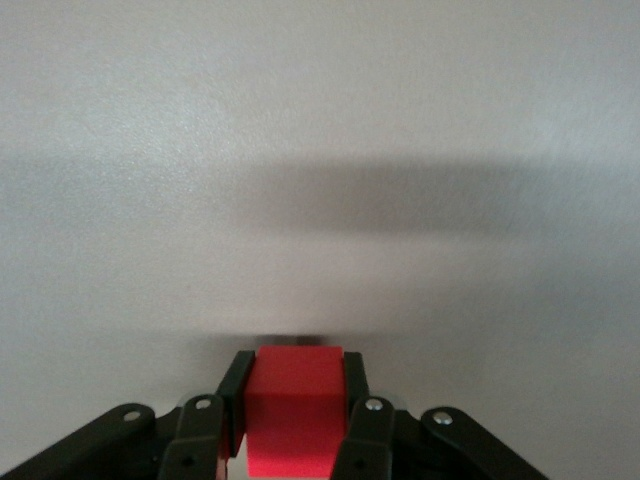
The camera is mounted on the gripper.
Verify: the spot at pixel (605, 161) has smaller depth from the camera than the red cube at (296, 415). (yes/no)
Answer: no
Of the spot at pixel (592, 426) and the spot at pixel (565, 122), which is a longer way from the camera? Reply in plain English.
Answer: Ranking the spot at pixel (592, 426) and the spot at pixel (565, 122) by depth, the farther comes out as the spot at pixel (592, 426).
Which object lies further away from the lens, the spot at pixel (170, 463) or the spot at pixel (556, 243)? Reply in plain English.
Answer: Between the spot at pixel (556, 243) and the spot at pixel (170, 463), the one that lies farther from the camera is the spot at pixel (556, 243).
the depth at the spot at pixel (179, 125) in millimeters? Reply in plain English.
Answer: The spot at pixel (179, 125) has a depth from the camera of 151 millimetres.
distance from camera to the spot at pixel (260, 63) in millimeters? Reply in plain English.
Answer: Relative to the camera, the spot at pixel (260, 63) sits at a depth of 146 millimetres.
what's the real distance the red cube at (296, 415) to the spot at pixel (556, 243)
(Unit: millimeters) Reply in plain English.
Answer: As the crow flies, the red cube at (296, 415) to the spot at pixel (556, 243) is 122 millimetres.
